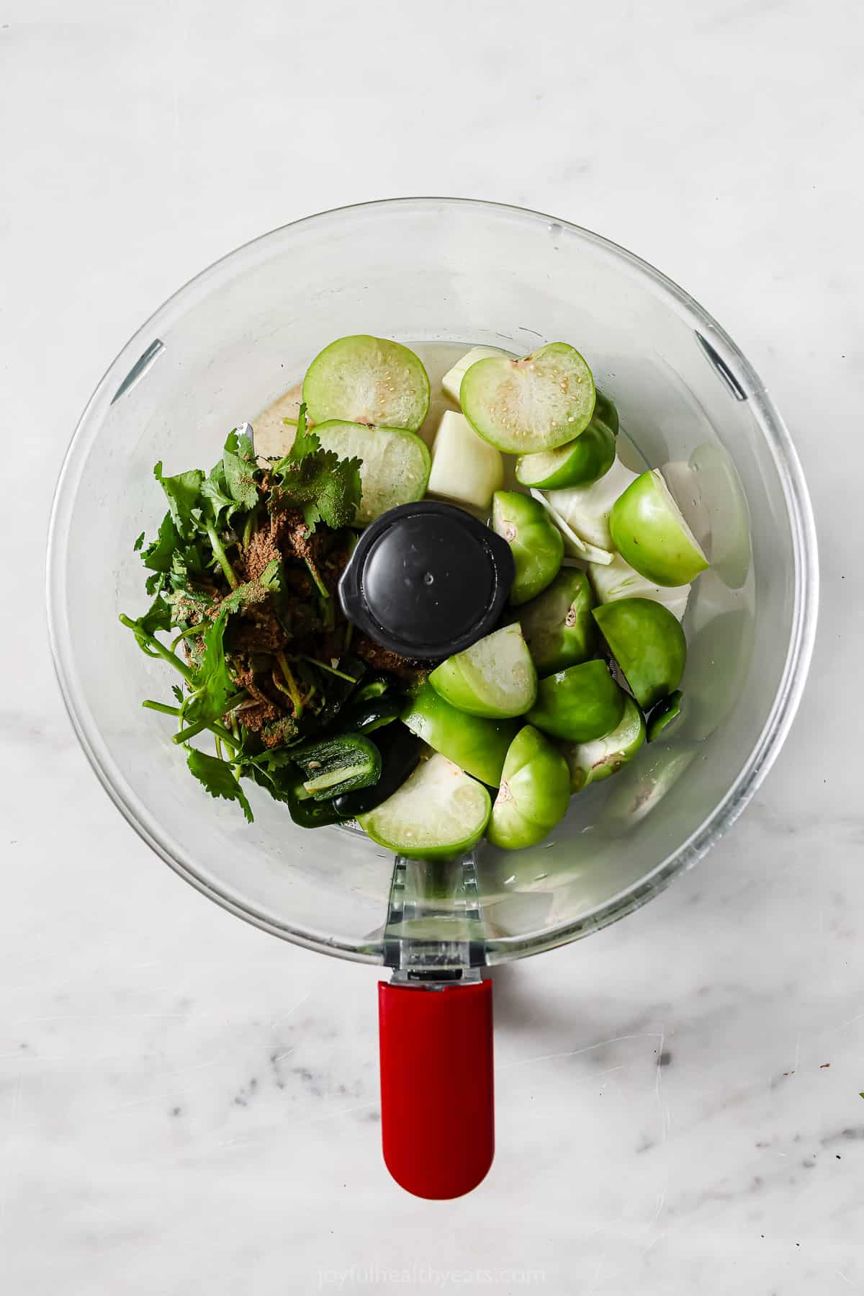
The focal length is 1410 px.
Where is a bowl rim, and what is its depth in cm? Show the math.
Pixel: (781, 694)
Endpoints: (51, 600), (818, 595)
Size in the image = √((818 - 51)² + (600 - 595)²) = 767 px
Real size ≈ 22.4 cm
Distance = focal length × real size / size in the image = 1410 × 22.4 / 767 = 41.2 cm
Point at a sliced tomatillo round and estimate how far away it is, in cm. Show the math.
Pixel: (528, 398)
Endpoints: (463, 408), (593, 389)
Size in the image = √((593 - 463)² + (408 - 389)²) = 131 px
Real size ≈ 3.8 cm
Distance = focal length × real size / size in the image = 1410 × 3.8 / 131 = 40.9 cm
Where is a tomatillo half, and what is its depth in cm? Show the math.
Pixel: (528, 792)
Endpoints: (513, 849), (541, 734)
Size in the image = √((541 - 513)² + (849 - 734)²) = 118 px
Real size ≈ 3.4 cm
Distance = focal length × real size / size in the image = 1410 × 3.4 / 118 = 40.6 cm
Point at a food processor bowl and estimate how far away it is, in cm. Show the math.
Pixel: (662, 424)
Endpoints: (374, 206), (476, 1178)
Size in the image = √((476 - 374)² + (1178 - 206)²) = 977 px
Real size ≈ 29.9 cm
Distance = focal length × real size / size in the image = 1410 × 29.9 / 977 = 43.2 cm
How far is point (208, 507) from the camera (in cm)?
40.5
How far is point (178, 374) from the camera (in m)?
0.44
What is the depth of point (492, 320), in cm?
46.1
